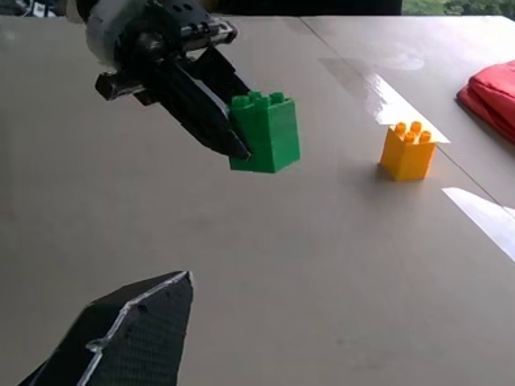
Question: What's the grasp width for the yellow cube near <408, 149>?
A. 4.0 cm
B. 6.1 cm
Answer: A

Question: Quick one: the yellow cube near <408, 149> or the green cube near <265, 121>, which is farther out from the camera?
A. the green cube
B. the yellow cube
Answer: B

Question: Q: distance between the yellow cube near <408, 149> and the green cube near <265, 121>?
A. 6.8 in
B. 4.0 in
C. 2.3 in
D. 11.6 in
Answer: A

